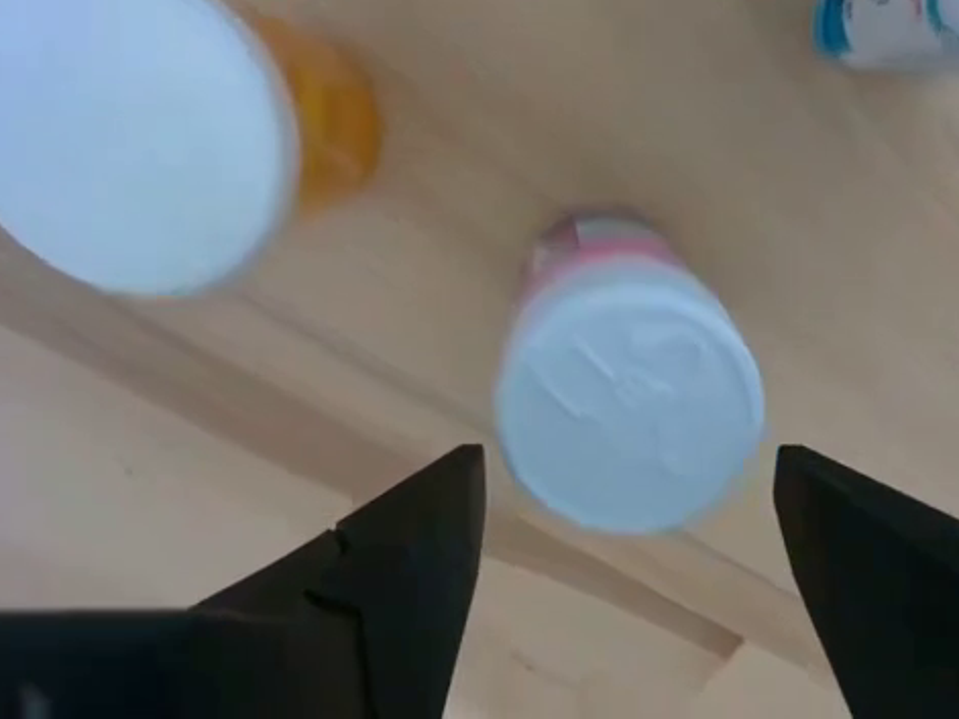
Which side of the orange bottle at (153,127) is the inner side, facing the white cap at (628,426), in the image, right or left? Answer in JSON.
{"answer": "right"}
Loading items starting from the right side of the image, is the white cap at (628,426) loaded before or after the orange bottle at (153,127)? Answer in JSON.
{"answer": "before"}
